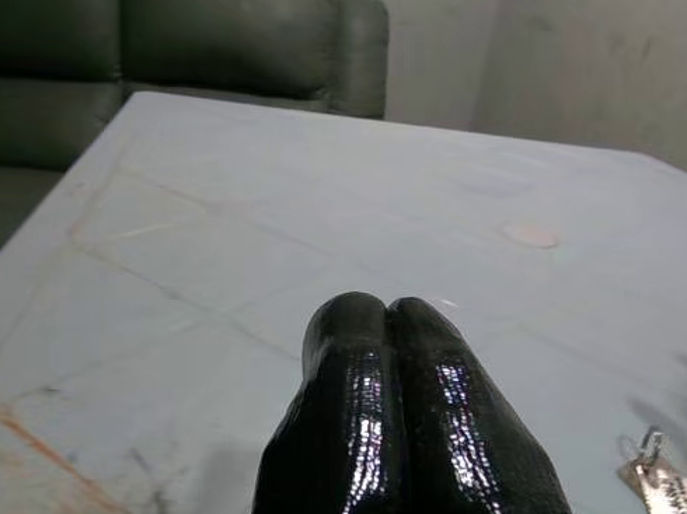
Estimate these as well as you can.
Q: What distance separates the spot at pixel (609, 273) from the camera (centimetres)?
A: From the viewpoint of this photo, the spot at pixel (609, 273) is 42.3 cm away.
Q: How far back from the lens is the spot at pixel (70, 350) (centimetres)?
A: The z-distance from the camera to the spot at pixel (70, 350) is 25.3 cm.
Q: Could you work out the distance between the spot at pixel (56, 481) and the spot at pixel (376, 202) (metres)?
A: The straight-line distance between the spot at pixel (56, 481) and the spot at pixel (376, 202) is 0.348 m.
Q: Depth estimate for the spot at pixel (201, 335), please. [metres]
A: The spot at pixel (201, 335) has a depth from the camera of 0.278 m.
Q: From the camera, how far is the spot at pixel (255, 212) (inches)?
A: The camera is separated from the spot at pixel (255, 212) by 17.0 in.
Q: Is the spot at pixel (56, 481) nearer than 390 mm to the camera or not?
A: yes
